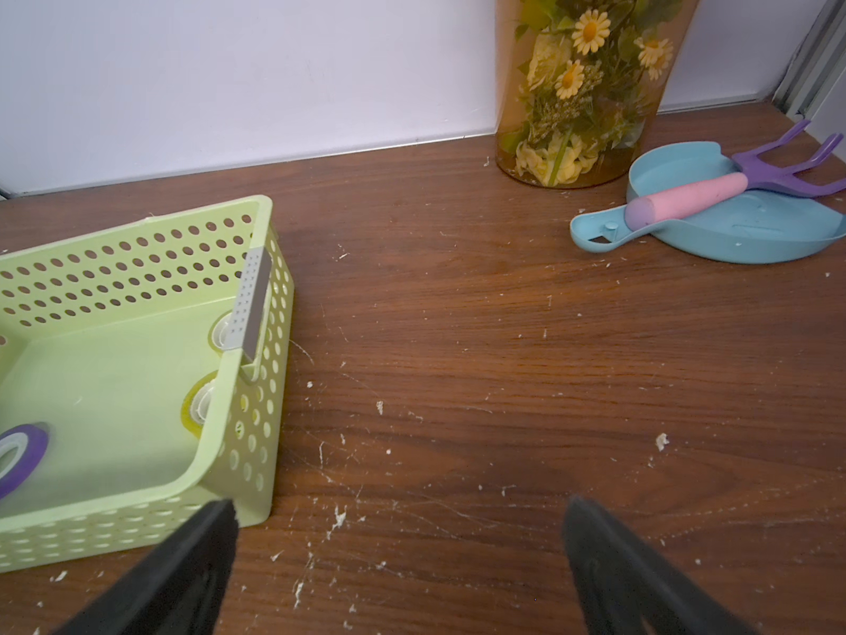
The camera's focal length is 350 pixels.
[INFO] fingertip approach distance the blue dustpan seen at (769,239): 7.4 inches
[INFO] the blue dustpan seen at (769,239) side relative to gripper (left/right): Right
